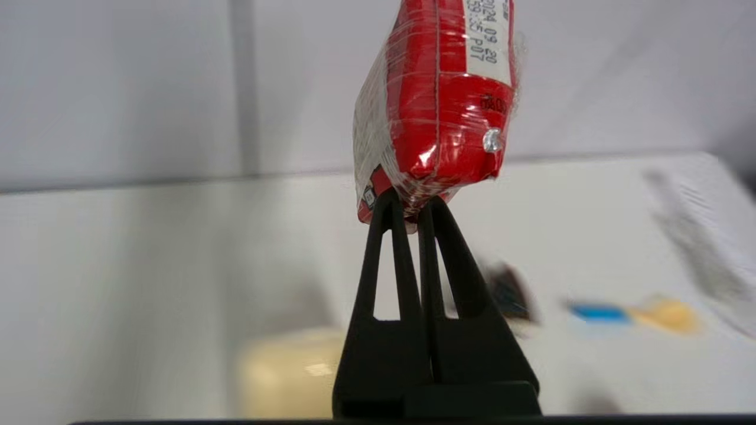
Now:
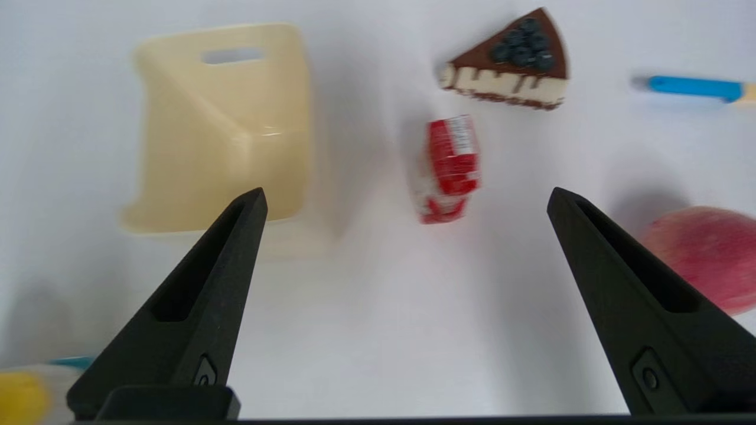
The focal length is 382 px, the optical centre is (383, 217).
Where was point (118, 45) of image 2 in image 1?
[132, 277]
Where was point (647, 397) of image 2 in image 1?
on the gripper
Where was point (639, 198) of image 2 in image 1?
[588, 401]
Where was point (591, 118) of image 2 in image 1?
[544, 336]
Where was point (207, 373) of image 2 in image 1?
on the gripper
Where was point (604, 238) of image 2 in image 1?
on the gripper
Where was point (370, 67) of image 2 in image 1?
[378, 298]
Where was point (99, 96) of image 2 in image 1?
[110, 335]
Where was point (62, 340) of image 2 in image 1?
out of view
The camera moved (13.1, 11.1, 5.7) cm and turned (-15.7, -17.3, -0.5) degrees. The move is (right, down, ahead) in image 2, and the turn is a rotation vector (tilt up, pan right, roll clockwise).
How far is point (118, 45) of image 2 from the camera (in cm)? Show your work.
Same point in image 1: (132, 277)
Lens distortion: small
Without the rotation = (132, 277) rotated by (15.7, 17.3, 0.5) degrees = (274, 168)
Parallax in x = 274 − 118 = 156 px
Pixels from centre = 274 − 383 = -109 px
Depth = (focal length × move right − pixels from centre × move ahead) / parallax = (382 × 13.1 − (-109) × 5.7) / 156 = (5004.2 − (-621.3)) / 156 = 5625.5 / 156 = 36.1 cm
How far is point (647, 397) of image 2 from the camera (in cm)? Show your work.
Same point in image 1: it moves with the camera, so can't triangulate
Depth by eye ≈ 7.8 cm
